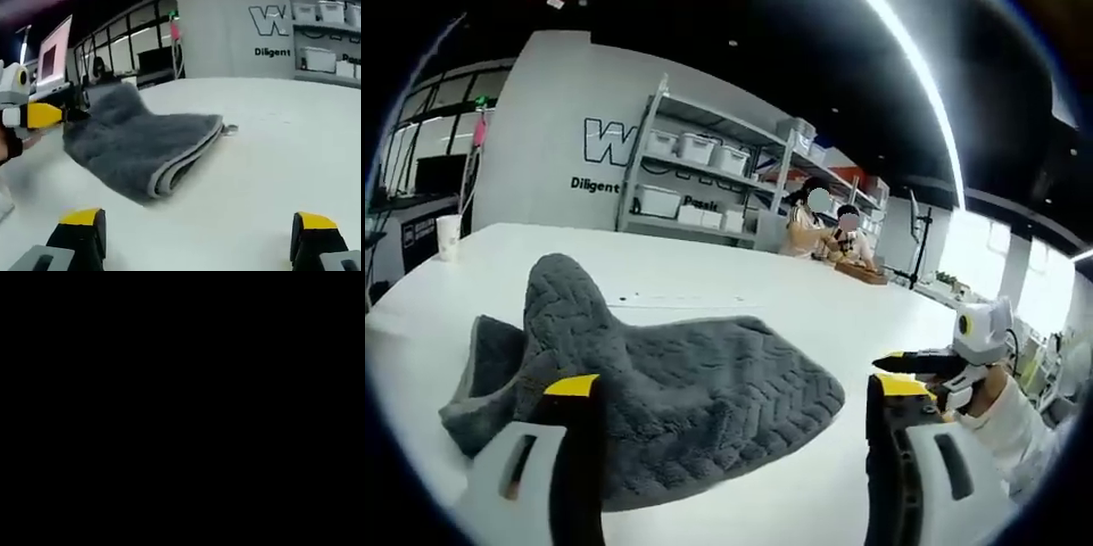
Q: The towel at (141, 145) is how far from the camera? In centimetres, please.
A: 24.1 centimetres
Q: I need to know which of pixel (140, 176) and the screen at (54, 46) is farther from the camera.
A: The screen at (54, 46)
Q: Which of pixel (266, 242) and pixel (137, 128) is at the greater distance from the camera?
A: Pixel (137, 128)
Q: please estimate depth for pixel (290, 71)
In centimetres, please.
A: 203.4 centimetres
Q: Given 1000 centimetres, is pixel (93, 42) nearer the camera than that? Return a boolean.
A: True
